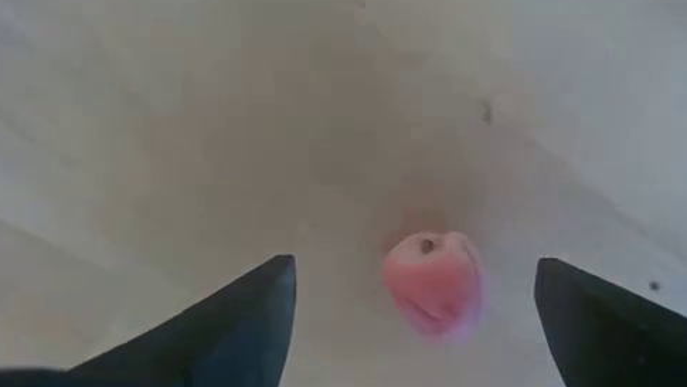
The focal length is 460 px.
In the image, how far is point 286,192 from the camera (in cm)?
12.7

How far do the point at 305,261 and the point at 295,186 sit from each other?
0.022 meters

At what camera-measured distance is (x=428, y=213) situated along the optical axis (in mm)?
129

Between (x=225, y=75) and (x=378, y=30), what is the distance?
0.040 metres

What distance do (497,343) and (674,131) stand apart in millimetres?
81

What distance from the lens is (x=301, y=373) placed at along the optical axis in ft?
0.470

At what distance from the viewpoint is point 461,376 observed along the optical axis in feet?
0.475

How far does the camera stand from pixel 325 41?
116mm

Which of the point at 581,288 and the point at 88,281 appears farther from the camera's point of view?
the point at 88,281

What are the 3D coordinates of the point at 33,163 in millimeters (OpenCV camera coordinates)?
(-80, -8, 124)

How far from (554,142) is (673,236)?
0.050 m

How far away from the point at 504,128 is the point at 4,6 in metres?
0.125

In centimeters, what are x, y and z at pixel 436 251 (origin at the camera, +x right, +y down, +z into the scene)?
(2.5, 1.5, 12.1)

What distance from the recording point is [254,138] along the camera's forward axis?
0.402ft

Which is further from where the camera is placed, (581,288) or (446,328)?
(446,328)

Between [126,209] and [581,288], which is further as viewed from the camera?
[126,209]

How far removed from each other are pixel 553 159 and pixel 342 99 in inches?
2.38

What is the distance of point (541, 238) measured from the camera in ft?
0.430

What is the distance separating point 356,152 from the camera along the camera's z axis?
12.4cm

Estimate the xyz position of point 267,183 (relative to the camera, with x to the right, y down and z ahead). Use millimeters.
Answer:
(-20, -3, 126)

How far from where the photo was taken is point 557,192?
12.7cm
